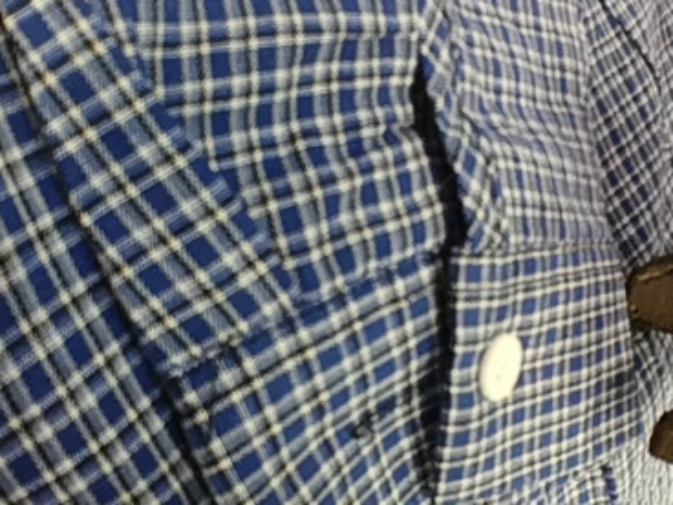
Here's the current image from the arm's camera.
Which is nearest the camera out of the spot at [160, 251] and the spot at [624, 386]? -> spot at [160, 251]
Taking the spot at [123, 209] as the reference, how far behind it is the spot at [503, 410] in depth (mm)? -> 37
Tell me the distance from the viewpoint to the spot at [57, 324]. Answer in mm. -> 72
what depth is the spot at [394, 198] at
Answer in mm. -> 100
How distant is the spot at [624, 386] from the spot at [160, 251] (mm)? -> 118
Using depth, how far is the spot at [394, 198] from the spot at [178, 77] (mm)? -> 39
Say how far the spot at [503, 410] is from the spot at [123, 209]. Answer in mm. -> 79
More than 60 mm between the camera and the spot at [178, 77]? (yes/no) -> yes
